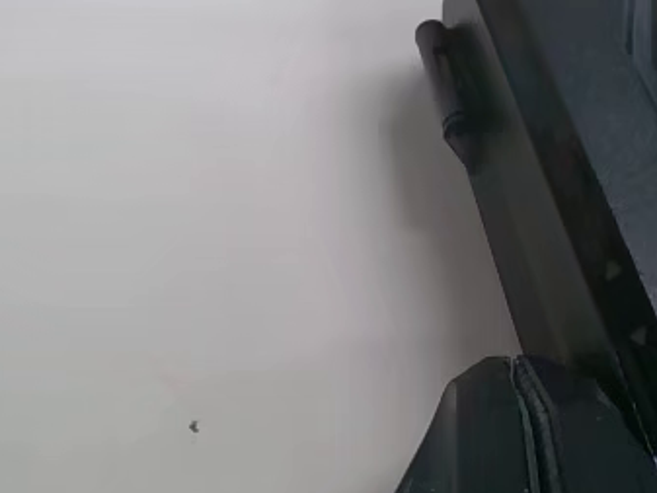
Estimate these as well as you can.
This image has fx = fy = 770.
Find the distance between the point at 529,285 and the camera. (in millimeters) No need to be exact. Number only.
102

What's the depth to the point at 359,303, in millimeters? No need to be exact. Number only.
116

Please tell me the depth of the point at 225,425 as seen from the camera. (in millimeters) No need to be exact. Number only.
104

